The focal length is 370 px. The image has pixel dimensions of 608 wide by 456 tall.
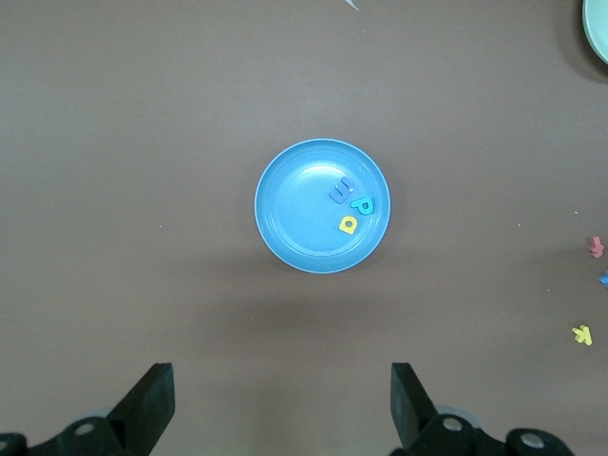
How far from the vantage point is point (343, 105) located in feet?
1.76

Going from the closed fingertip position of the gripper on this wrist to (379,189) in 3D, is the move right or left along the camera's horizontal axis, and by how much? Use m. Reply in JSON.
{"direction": "right", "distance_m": 0.117}

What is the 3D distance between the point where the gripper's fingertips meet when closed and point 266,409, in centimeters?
50.8

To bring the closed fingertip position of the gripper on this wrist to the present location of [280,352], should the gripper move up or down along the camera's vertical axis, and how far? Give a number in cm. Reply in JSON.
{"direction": "down", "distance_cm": 13.3}

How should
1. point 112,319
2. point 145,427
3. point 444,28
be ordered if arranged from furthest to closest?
point 112,319 → point 444,28 → point 145,427

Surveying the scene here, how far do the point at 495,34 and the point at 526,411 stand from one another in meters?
0.60

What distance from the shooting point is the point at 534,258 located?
0.57 meters

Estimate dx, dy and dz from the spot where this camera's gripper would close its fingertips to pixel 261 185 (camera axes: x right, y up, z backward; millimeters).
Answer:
(-55, 129, -368)

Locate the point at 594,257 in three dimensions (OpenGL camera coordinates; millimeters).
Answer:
(451, -41, -573)

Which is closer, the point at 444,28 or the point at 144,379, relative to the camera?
the point at 144,379

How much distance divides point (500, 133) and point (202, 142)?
44.1 centimetres

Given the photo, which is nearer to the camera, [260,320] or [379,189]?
[379,189]

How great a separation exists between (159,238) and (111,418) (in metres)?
0.48

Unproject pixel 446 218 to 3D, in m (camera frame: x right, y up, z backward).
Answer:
(0.214, 0.020, -0.563)

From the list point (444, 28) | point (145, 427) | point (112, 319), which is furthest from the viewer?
point (112, 319)

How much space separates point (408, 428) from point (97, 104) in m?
0.59

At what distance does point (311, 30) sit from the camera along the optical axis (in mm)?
520

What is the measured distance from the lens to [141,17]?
1.692 feet

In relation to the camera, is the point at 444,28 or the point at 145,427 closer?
the point at 145,427

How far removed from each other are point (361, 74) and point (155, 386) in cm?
50.6

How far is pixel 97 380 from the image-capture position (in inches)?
23.72

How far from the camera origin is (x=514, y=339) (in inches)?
23.36

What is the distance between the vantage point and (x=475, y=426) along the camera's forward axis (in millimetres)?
615

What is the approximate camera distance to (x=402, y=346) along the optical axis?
594mm

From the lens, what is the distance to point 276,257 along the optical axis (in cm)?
57.2

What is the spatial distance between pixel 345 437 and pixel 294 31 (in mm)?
646

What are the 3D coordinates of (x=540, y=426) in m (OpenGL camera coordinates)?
(0.394, -0.328, -0.617)
